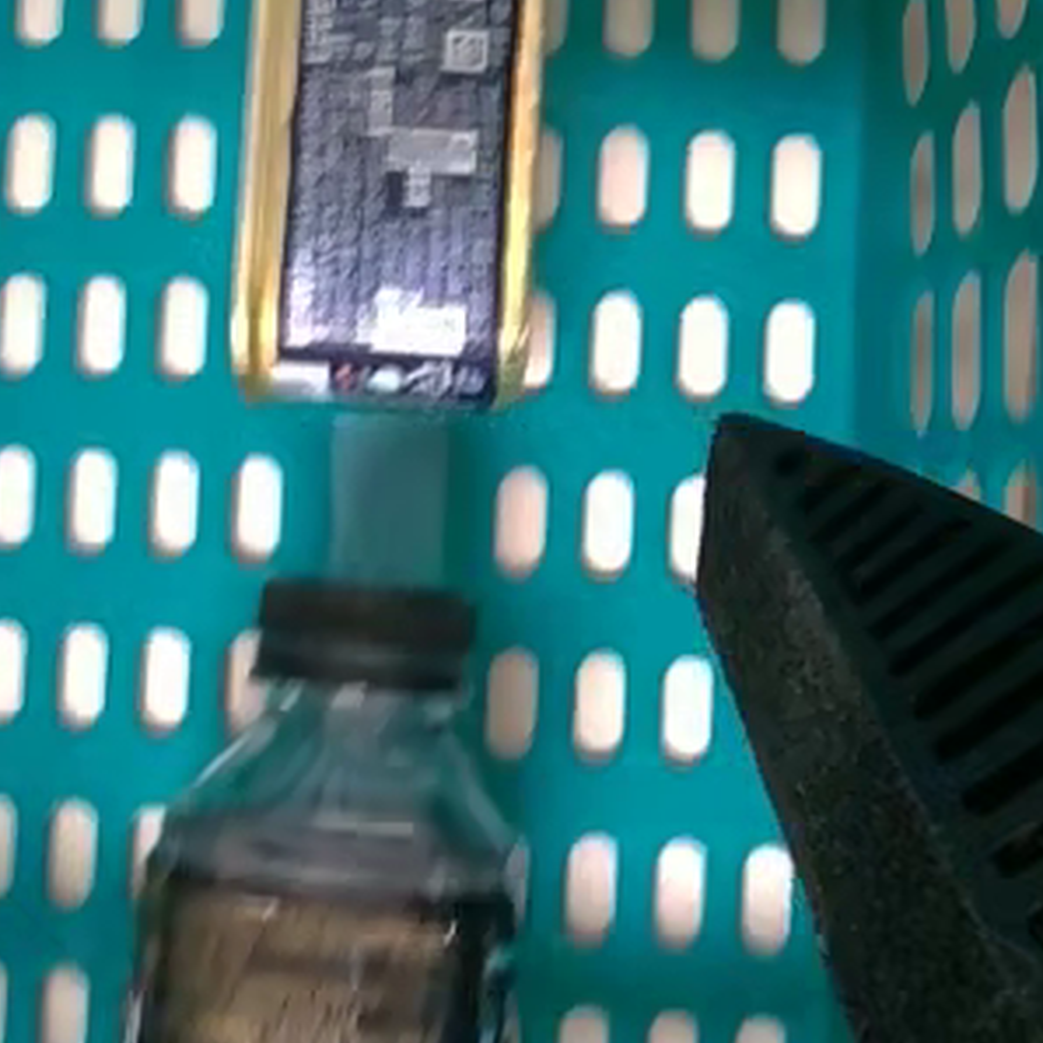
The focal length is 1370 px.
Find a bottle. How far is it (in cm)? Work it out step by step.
Pixel: (316, 1020)
Endpoints: (142, 946), (504, 979)
Size in pixels = √((504 - 142)² + (979 - 946)²) = 364 px
Physical size ≈ 5.9 cm
Depth = focal length · physical size / size in pixels = 1370 · 5.9 / 364 = 22.2 cm
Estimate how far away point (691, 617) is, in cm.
28.1
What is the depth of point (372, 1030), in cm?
21.0
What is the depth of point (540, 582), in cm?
28.3
